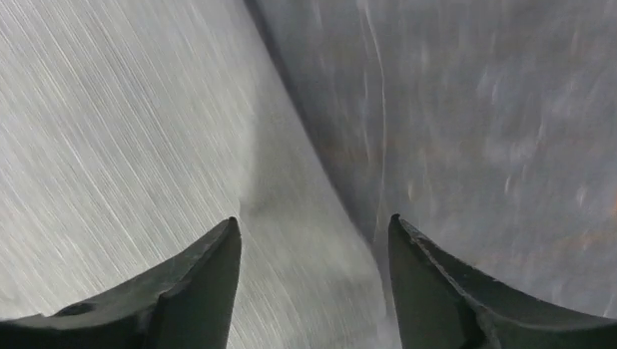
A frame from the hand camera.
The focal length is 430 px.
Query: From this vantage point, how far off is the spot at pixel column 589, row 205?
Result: 0.175 m
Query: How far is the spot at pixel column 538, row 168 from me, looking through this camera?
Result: 0.170 m
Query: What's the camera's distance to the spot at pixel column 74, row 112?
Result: 0.155 m
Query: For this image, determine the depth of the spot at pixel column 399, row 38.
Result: 0.157 m
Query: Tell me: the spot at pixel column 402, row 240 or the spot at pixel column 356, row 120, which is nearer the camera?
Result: The spot at pixel column 402, row 240
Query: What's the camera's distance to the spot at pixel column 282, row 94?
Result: 0.158 m
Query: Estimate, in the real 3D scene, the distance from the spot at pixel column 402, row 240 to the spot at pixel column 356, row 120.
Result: 0.056 m
